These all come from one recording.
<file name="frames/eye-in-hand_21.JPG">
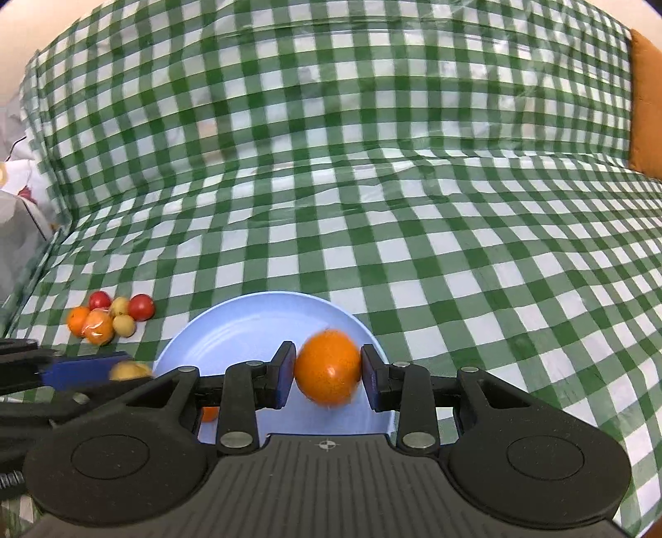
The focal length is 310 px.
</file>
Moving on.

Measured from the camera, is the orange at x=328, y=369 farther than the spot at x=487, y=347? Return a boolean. False
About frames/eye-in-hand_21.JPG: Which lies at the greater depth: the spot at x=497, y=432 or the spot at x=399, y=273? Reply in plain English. Comparing how far the spot at x=497, y=432 and the spot at x=399, y=273 are from the camera, the farther is the spot at x=399, y=273.
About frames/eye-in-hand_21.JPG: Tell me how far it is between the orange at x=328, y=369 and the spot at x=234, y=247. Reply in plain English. The vector from the orange at x=328, y=369 to the spot at x=234, y=247 has a length of 0.280 m.
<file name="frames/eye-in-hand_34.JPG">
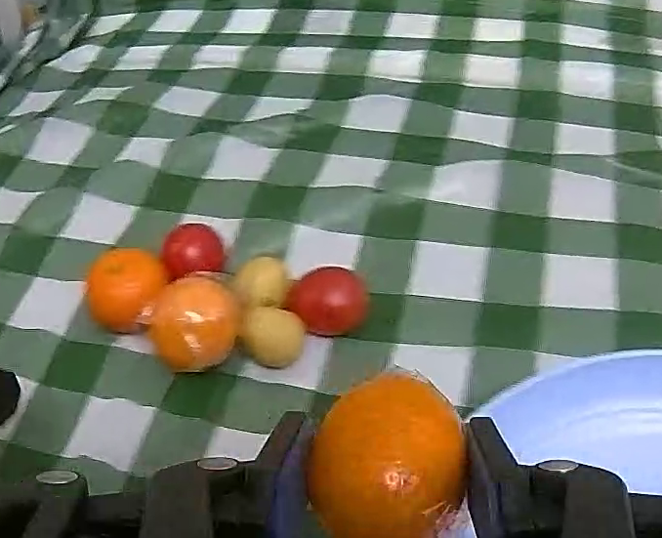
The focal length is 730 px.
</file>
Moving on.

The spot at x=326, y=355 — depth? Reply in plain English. The picture puts the spot at x=326, y=355 at a depth of 0.314 m.
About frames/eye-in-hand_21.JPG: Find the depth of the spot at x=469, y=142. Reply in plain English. From where the picture was taken, the spot at x=469, y=142 is about 0.498 m away.
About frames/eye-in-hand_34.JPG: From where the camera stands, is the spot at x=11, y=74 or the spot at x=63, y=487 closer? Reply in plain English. For the spot at x=11, y=74 versus the spot at x=63, y=487, closer to the camera is the spot at x=63, y=487.
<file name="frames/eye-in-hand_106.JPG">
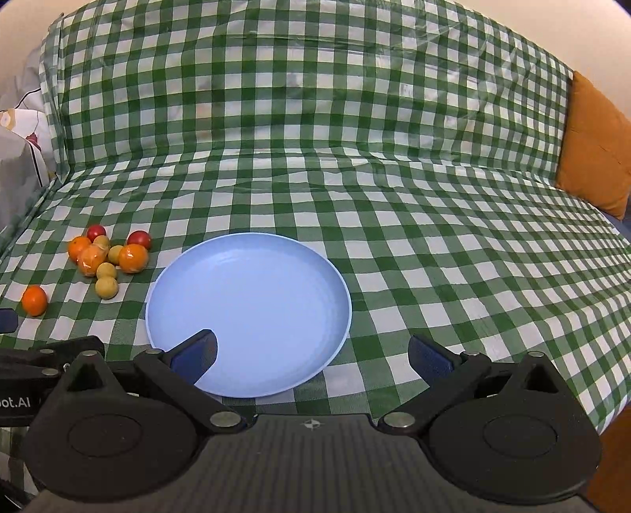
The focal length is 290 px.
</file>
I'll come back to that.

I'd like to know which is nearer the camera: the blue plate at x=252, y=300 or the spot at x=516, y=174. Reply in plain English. Out of the blue plate at x=252, y=300 and the spot at x=516, y=174, closest to the camera is the blue plate at x=252, y=300.
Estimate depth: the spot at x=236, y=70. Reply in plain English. The distance from the camera to the spot at x=236, y=70 is 0.479 m.
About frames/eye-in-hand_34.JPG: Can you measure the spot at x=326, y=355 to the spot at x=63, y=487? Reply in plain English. The direct distance between the spot at x=326, y=355 and the spot at x=63, y=487 works out to 0.226 m.
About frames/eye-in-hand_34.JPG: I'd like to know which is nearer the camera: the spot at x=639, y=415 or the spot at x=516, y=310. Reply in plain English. The spot at x=639, y=415 and the spot at x=516, y=310 differ in depth, and the closer of them is the spot at x=639, y=415.
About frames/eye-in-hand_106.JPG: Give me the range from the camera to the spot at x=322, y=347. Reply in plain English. The estimated depth of the spot at x=322, y=347 from the camera is 0.265 m.
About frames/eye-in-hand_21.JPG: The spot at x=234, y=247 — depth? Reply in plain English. The distance between the camera and the spot at x=234, y=247 comes out to 0.368 m.
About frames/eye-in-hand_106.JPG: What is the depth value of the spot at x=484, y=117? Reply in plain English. The range from the camera to the spot at x=484, y=117 is 0.585 m.
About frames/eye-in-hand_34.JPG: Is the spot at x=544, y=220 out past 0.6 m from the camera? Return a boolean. False
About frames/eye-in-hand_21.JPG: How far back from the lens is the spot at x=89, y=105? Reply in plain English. From where the picture was taken, the spot at x=89, y=105 is about 0.376 m away.
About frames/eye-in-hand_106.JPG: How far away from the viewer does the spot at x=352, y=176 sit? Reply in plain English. From where the picture was taken, the spot at x=352, y=176 is about 0.511 m away.
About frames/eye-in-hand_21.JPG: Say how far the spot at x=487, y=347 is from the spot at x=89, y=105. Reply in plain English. The straight-line distance between the spot at x=487, y=347 and the spot at x=89, y=105 is 0.710 m.
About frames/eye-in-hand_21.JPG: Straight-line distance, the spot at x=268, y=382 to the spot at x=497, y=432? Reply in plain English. A straight line from the spot at x=268, y=382 to the spot at x=497, y=432 would be 0.069 m long.
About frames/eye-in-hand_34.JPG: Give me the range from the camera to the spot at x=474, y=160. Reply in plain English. The spot at x=474, y=160 is at a depth of 0.388 m.
